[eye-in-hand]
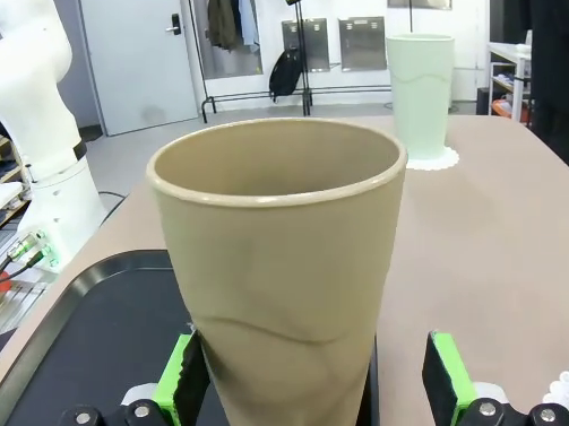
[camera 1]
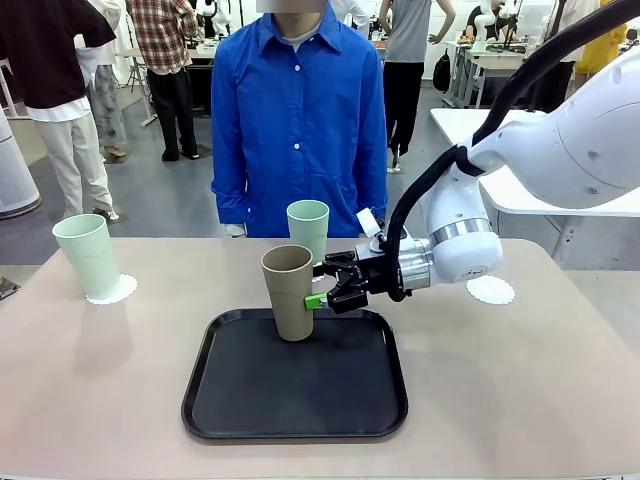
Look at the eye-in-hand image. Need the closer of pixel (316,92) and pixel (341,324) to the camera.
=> Pixel (341,324)
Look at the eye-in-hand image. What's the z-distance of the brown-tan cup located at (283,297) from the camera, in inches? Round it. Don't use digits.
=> Four inches
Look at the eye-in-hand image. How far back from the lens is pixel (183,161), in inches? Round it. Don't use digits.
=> Six inches
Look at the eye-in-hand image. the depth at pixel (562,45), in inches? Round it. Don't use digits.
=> Fifty-six inches
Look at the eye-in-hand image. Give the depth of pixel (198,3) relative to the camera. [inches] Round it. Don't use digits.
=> One hundred thirty-six inches
